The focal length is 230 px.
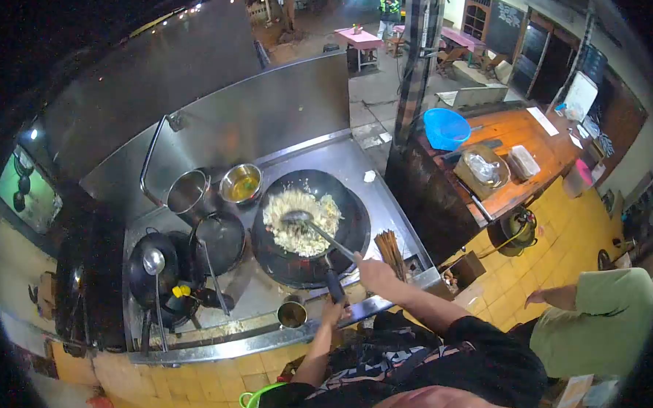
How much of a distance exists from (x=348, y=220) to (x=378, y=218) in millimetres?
128

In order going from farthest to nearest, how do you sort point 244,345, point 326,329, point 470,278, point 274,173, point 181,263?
point 470,278 → point 274,173 → point 181,263 → point 244,345 → point 326,329

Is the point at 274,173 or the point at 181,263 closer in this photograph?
the point at 181,263

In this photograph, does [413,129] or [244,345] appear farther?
[413,129]

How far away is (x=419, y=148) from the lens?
952 millimetres

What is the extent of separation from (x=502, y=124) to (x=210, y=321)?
175.9cm

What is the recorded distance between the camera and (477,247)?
138.0 cm

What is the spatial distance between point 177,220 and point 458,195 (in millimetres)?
1232

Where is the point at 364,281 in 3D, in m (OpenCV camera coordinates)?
(0.091, 0.187, 0.516)

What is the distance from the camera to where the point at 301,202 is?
904mm

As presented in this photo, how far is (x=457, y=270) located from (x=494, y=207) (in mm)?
732

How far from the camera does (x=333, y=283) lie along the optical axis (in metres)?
0.665

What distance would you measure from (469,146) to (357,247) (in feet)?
2.202

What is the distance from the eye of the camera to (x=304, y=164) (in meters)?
1.090

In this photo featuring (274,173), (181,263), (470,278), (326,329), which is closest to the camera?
(326,329)

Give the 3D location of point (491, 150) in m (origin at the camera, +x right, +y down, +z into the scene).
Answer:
(0.767, -0.246, 0.824)

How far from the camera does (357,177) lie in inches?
40.27

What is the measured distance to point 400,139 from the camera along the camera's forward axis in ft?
3.349

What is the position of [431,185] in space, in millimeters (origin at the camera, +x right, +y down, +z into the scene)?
(470, -84, 940)

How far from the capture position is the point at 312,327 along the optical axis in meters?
0.671

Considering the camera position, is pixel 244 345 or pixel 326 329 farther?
pixel 244 345

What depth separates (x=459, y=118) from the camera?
86.8cm

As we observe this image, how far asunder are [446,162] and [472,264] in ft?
2.605
